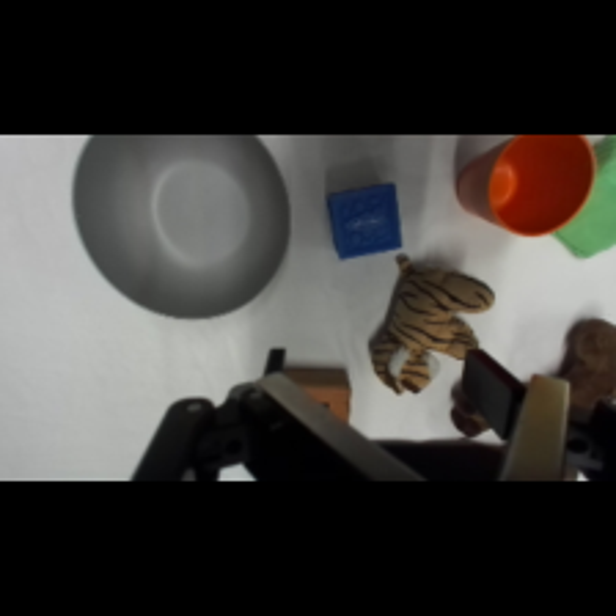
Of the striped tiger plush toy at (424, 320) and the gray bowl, the striped tiger plush toy is taller.
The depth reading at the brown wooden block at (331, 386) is 347 millimeters.
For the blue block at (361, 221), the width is 57 millimeters.
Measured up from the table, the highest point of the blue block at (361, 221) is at 52 millimeters.
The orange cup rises 80 millimeters from the table.
